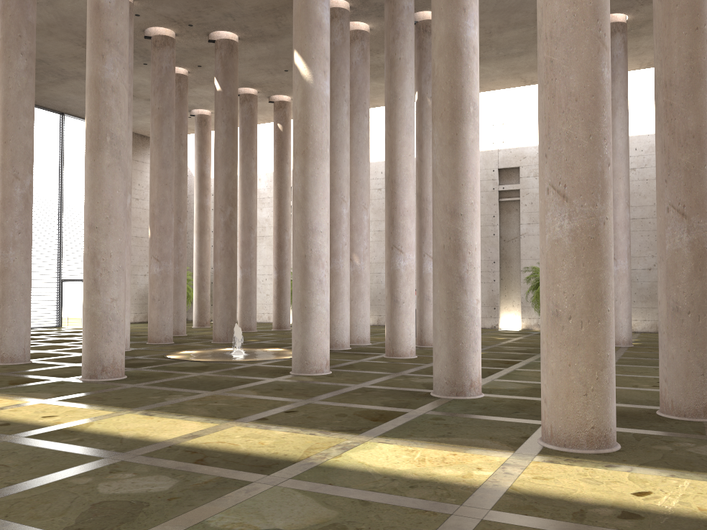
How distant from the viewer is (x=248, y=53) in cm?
2356

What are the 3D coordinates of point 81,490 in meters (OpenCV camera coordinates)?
(-2.35, 1.95, 5.50)

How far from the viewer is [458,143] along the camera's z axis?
10403 mm

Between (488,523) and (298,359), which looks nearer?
(488,523)

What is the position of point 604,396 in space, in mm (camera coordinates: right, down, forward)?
(2705, 1421, 6849)

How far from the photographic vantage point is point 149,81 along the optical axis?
26.7m

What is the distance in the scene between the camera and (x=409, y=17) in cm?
1683

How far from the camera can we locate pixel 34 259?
98.2 feet

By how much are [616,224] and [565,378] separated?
48.0 feet

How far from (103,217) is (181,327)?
508 inches

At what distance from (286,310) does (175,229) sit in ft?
20.6

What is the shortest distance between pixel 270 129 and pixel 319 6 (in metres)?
22.3

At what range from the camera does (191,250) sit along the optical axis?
37.3 metres

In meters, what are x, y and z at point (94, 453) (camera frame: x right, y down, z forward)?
(-2.76, 2.01, 6.77)

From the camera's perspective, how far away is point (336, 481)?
18.9 ft

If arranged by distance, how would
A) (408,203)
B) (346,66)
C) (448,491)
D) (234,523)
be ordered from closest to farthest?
(234,523), (448,491), (408,203), (346,66)

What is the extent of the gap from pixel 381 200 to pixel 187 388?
21.6m

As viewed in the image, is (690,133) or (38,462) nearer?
(38,462)

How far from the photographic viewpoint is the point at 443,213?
411 inches

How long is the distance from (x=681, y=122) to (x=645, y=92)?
66.1ft

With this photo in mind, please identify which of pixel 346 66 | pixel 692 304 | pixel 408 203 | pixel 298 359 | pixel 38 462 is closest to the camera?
pixel 38 462

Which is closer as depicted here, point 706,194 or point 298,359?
point 706,194

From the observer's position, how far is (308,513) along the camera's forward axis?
4.94 meters
